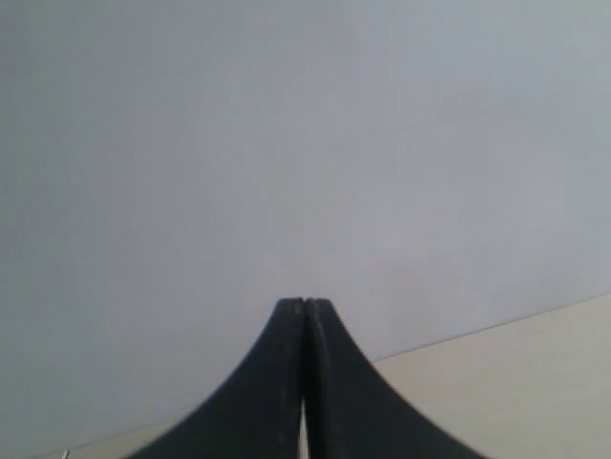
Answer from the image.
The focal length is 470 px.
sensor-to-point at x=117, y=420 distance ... 0.726 meters.
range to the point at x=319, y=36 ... 0.570 meters.
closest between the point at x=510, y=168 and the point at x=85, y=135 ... The point at x=85, y=135.
